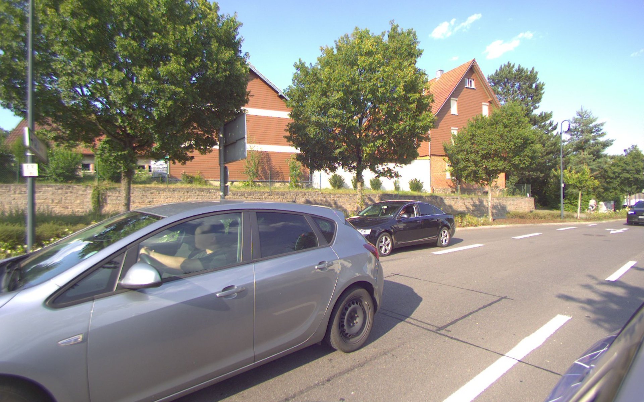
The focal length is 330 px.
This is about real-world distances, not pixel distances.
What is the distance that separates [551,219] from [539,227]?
16.8ft

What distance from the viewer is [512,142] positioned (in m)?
18.8

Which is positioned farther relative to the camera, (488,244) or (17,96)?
(488,244)

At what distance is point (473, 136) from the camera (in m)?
20.3

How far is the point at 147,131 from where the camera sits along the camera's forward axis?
30.4ft

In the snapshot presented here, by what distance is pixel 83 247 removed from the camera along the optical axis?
2765mm

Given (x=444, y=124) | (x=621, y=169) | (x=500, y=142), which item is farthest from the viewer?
(x=621, y=169)

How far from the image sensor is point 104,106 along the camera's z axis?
9.39 meters

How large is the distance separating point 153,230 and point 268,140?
23157 millimetres

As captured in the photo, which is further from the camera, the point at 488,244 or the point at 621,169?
the point at 621,169

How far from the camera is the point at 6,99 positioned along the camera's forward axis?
28.9 feet

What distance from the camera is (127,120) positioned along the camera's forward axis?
10.2m

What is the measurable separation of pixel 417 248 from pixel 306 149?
6934mm

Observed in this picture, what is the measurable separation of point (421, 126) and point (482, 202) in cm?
1855

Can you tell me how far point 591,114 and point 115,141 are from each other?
47253 mm

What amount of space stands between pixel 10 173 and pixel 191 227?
2130cm

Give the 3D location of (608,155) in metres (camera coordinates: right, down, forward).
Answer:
(32.21, -4.48, 36.83)

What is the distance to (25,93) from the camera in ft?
27.5

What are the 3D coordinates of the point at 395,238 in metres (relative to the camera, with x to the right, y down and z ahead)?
(2.12, 1.08, 9.05)

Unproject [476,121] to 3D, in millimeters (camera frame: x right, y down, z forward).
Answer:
(9511, -4400, 19984)

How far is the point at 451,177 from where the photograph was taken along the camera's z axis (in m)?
31.5

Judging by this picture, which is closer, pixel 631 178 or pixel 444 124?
pixel 444 124

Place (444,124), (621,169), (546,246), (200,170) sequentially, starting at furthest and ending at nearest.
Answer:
(621,169) → (444,124) → (200,170) → (546,246)
